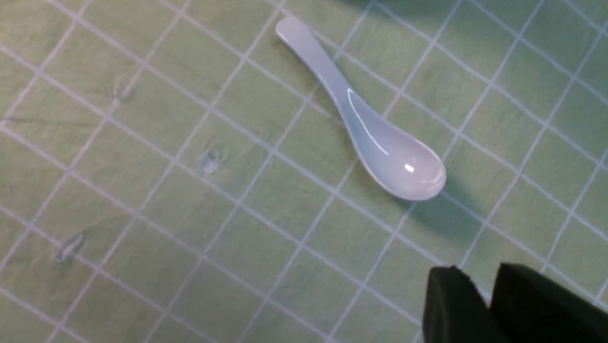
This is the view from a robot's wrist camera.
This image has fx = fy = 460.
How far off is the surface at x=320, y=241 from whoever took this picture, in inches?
12
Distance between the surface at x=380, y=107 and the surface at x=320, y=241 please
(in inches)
4
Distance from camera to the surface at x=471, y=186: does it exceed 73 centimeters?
no
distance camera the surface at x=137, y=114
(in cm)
29
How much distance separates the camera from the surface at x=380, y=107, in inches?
12
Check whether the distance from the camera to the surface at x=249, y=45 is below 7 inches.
no
